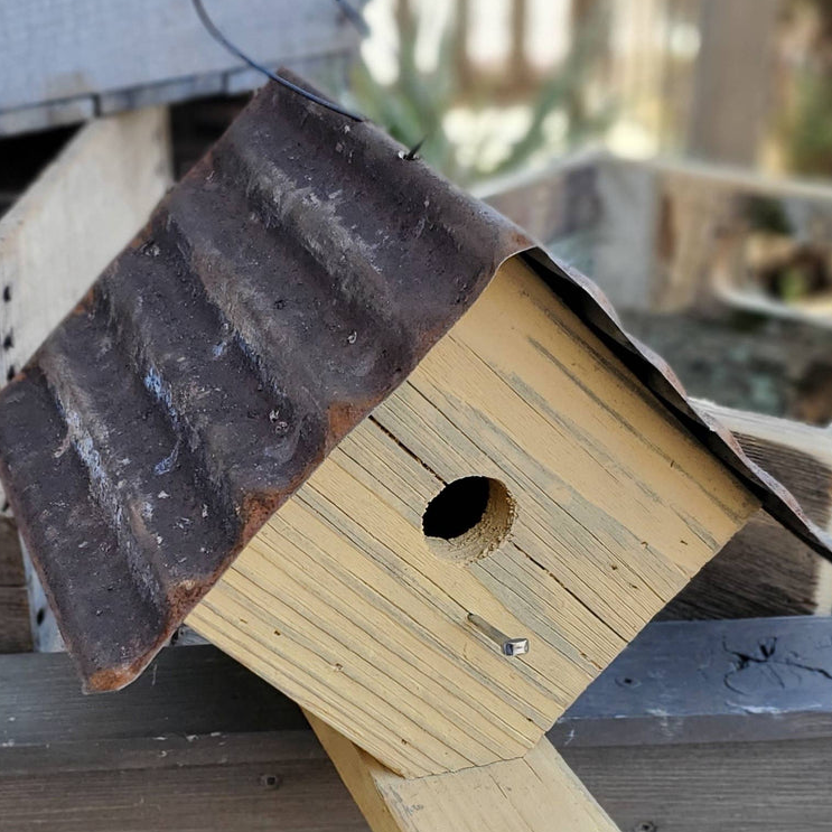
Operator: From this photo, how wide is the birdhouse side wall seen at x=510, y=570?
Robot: approximately 15.8 cm
